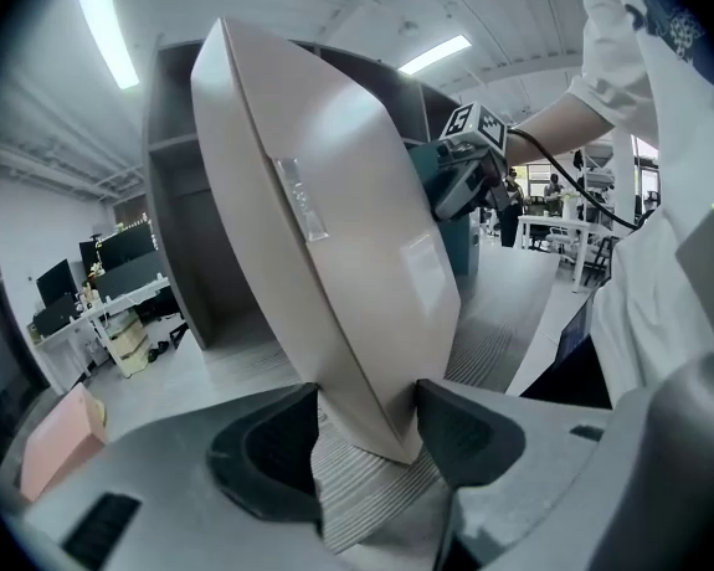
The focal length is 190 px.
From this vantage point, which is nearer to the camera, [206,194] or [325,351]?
[325,351]

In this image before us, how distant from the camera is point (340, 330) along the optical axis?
0.066 meters

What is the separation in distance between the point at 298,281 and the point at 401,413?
83mm

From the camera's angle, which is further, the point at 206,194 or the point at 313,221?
the point at 206,194

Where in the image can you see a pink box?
(54, 437)

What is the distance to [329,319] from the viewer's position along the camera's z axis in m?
0.066

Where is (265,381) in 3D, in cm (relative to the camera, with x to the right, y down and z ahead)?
(-10.7, 11.0, 19.0)

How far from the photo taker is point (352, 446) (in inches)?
4.56

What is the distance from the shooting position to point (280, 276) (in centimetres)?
7.0

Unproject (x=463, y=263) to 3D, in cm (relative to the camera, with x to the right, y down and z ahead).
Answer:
(25.7, -5.4, 41.3)

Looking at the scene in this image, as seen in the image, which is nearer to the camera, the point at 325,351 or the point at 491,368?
the point at 325,351

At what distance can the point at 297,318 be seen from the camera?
0.075m

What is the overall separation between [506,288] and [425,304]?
1.050ft

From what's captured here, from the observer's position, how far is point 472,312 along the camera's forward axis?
0.860 feet

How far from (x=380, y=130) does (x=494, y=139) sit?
0.190 metres

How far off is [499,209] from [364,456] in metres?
0.363

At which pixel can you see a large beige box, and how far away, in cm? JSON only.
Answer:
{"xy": [339, 250], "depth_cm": 7.3}

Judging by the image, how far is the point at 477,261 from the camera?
42.2cm

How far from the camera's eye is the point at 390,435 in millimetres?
80
